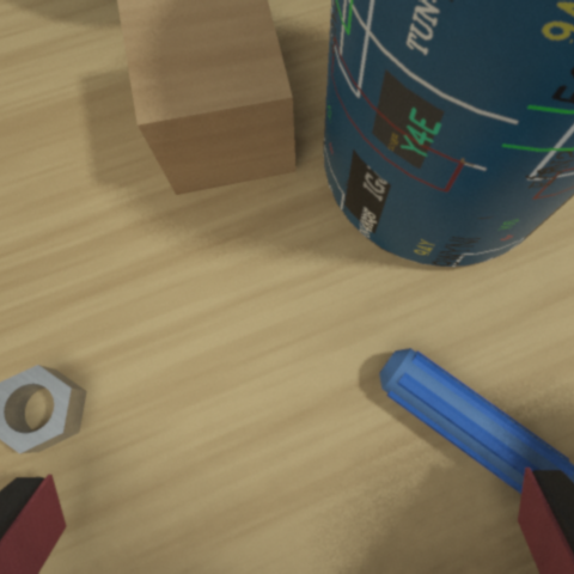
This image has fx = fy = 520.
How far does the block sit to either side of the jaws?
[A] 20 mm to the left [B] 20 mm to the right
[A] 20 mm to the left

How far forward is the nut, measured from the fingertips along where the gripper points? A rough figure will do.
23 mm

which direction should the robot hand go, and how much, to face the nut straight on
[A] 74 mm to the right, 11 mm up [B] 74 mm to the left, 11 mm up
[B] 74 mm to the left, 11 mm up

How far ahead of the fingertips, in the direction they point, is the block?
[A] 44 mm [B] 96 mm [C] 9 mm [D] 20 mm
[A] 44 mm

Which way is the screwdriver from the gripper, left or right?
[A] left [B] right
[B] right

